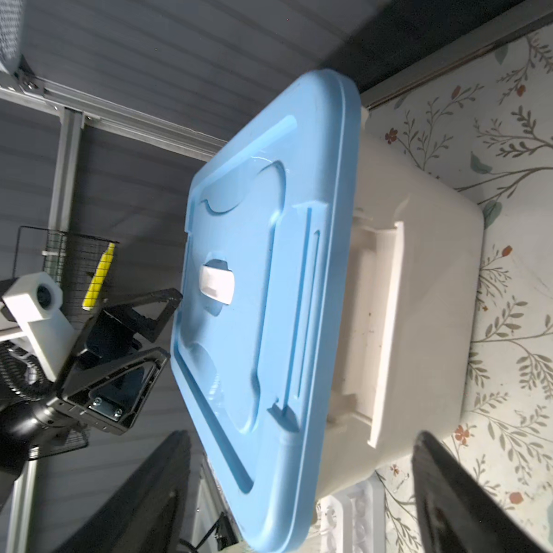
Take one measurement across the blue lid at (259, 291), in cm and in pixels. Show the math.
True span ≈ 23.2 cm
Edge pixels: (233, 514), (284, 91)
Span in pixels = sqrt((284 - 233)^2 + (514 - 91)^2) = 426 px
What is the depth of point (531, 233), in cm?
22.6
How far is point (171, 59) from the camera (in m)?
0.448
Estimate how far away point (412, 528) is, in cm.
28.1
